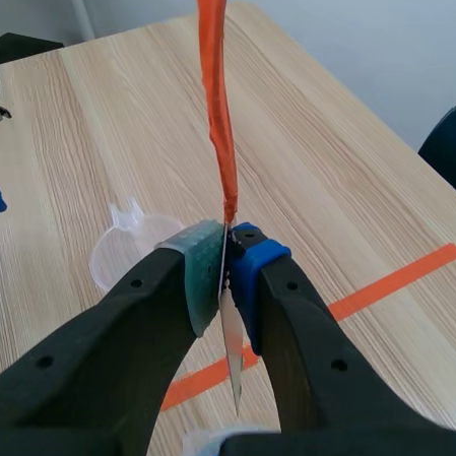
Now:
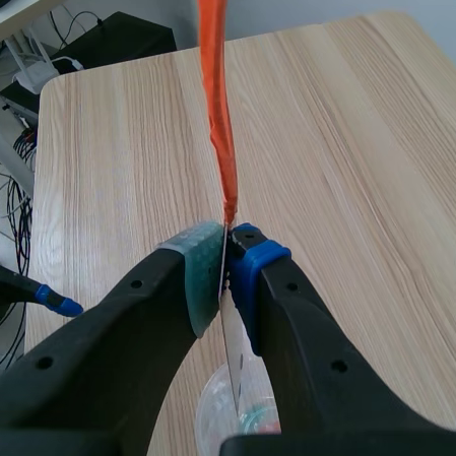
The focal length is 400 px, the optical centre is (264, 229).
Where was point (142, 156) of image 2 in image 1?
[40, 132]
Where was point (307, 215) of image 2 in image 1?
[180, 155]
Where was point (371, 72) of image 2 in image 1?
[226, 50]
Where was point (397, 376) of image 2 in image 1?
hidden
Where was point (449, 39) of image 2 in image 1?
[299, 25]
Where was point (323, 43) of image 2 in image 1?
[187, 32]
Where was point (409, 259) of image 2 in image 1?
[258, 172]
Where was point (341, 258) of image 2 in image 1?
[208, 180]
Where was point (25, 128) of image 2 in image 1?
out of view
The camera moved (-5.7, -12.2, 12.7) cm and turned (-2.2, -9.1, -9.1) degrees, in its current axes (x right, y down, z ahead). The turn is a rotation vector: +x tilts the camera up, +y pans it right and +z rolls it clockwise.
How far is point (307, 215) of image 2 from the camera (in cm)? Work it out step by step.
Match in image 1: (180, 155)
Lens distortion: small
With the camera's turn undone = (180, 155) rotated by (2.2, 9.1, 9.1) degrees = (258, 133)
Disparity in y = 133 - 215 = -82 px
Pixels from centre = 133 - 229 = -96 px
Depth = (focal length * move down - pixels from centre * move ahead) / disparity = (400 * (-12.2) - (-96) * 12.7) / (-82) = (-4880 - (-1219.2)) / (-82) = -3660.8 / (-82) = 44.6 cm
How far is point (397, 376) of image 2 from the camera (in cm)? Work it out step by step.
Match in image 1: hidden, so can't triangulate
Depth ~ 34.6 cm
